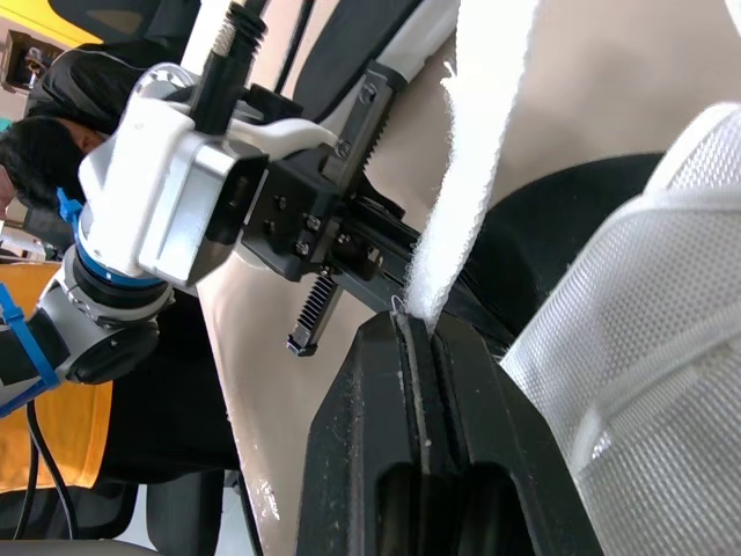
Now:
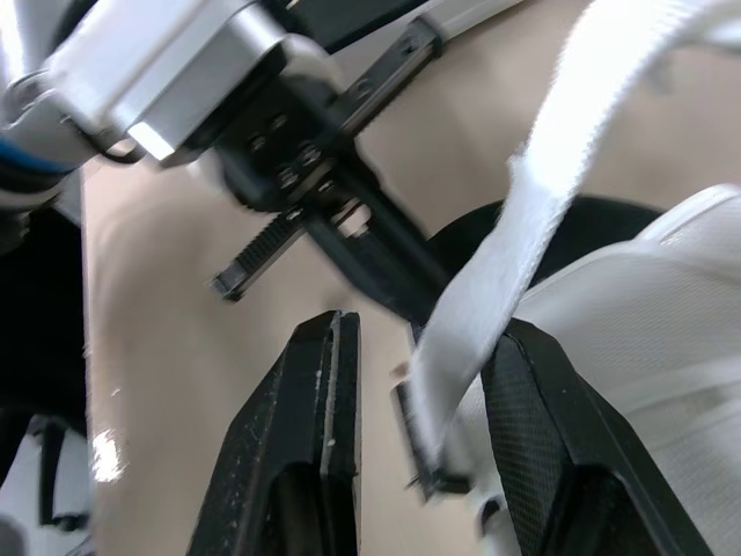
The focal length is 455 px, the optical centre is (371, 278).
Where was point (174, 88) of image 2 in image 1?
[172, 227]
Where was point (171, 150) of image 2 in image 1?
[187, 271]
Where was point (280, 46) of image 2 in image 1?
[243, 159]
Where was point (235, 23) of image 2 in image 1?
[197, 161]
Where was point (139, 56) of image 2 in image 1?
[140, 214]
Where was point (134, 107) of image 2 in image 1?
[152, 250]
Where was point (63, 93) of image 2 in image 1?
[101, 262]
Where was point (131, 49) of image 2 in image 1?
[134, 212]
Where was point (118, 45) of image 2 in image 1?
[125, 213]
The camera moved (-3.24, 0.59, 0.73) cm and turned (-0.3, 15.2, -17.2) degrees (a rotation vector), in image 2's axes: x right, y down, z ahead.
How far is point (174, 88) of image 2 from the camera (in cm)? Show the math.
In image 1: (172, 227)
Lens distortion: small
With the camera's turn undone = (172, 227) rotated by (0.3, -15.2, 17.2) degrees = (37, 130)
Disparity in x = 37 − 174 = -137 px
Pixels from centre = 37 − 371 = -334 px
Depth = (focal length × move right − pixels from centre × move ahead) ÷ disparity = (455 × (-3.24) − (-334) × 0.73) ÷ (-137) = (-1474.2 − (-243.82)) ÷ (-137) = -1230.38 ÷ (-137) = 9.0 cm
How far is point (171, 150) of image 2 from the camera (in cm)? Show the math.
In image 1: (187, 271)
Lens distortion: small
With the camera's turn undone = (187, 271) rotated by (0.3, -15.2, 17.2) degrees = (41, 184)
Disparity in x = 41 − 171 = -130 px
Pixels from centre = 41 − 371 = -330 px
Depth = (focal length × move right − pixels from centre × move ahead) ÷ disparity = (455 × (-3.24) − (-330) × 0.73) ÷ (-130) = (-1474.2 − (-240.9)) ÷ (-130) = -1233.3 ÷ (-130) = 9.5 cm
